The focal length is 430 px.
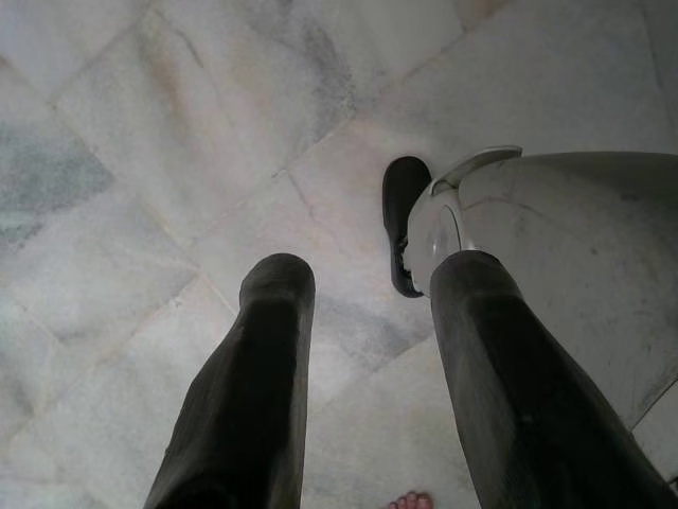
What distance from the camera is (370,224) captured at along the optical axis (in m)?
0.593

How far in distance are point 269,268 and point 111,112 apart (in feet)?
1.957

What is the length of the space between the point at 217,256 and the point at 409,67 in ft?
1.191

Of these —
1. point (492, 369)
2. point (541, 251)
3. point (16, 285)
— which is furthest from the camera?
point (16, 285)

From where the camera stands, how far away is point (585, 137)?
57.5 centimetres

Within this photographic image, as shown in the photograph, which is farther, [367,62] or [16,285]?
[16,285]

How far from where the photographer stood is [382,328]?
0.618 meters

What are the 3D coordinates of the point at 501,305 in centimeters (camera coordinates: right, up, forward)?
(2.8, -0.9, 7.7)

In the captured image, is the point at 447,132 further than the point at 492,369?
Yes

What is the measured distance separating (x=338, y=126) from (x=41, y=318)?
0.515m

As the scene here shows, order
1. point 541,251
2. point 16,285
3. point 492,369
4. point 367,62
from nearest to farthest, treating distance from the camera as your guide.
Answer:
point 492,369, point 541,251, point 367,62, point 16,285

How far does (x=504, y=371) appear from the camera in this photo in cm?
6.4

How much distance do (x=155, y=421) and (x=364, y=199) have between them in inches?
18.17

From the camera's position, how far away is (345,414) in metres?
0.640

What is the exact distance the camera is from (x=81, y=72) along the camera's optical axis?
569 millimetres

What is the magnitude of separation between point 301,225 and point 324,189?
5.9 cm

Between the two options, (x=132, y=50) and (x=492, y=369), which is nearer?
(x=492, y=369)

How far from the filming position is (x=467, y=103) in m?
0.567

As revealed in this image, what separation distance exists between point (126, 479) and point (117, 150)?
50.4 cm

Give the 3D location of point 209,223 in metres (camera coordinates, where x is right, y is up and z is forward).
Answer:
(-0.185, 0.041, 0.599)

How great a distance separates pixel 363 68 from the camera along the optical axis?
0.559 meters

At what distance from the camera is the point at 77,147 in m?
0.586

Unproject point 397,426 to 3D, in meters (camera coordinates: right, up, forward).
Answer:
(0.083, -0.260, 0.642)
